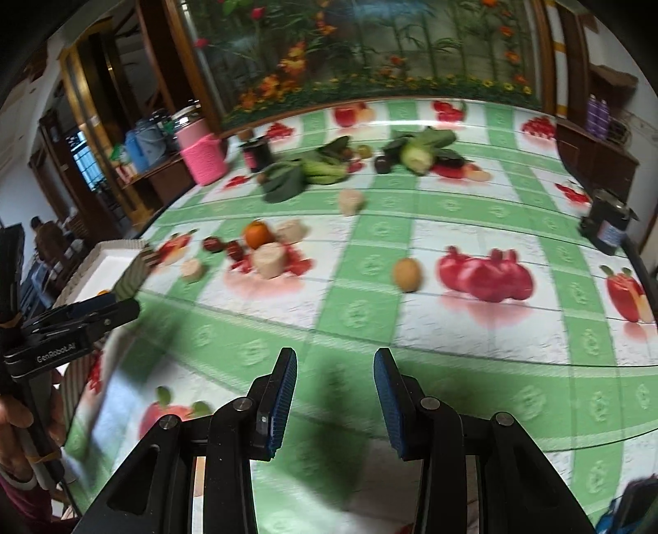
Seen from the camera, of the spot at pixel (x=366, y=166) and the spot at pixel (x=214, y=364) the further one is the spot at pixel (x=366, y=166).
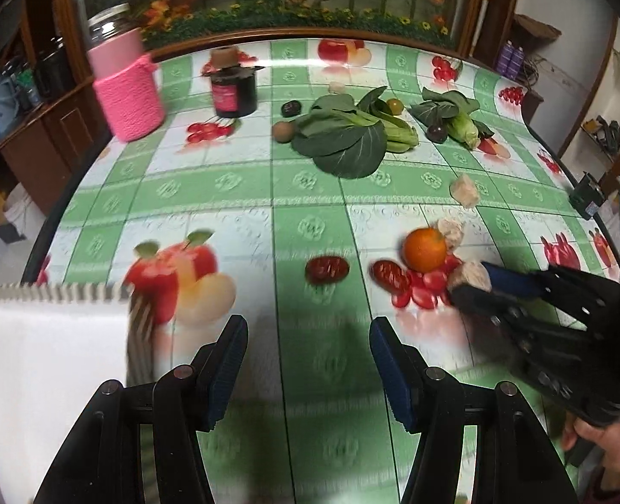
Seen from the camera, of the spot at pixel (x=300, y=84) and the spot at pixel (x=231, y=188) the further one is the spot at pixel (x=300, y=84).
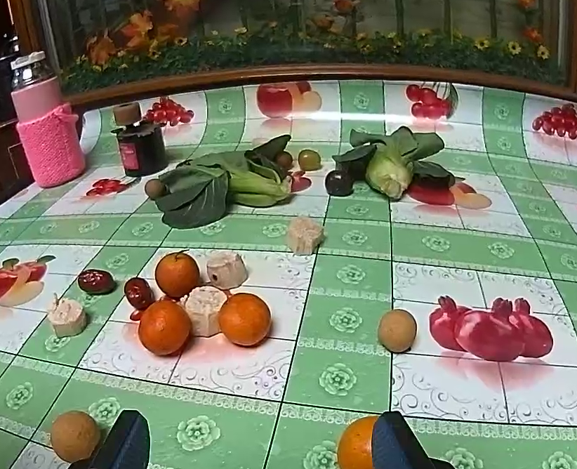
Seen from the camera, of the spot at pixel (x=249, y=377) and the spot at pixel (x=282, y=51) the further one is the spot at pixel (x=282, y=51).
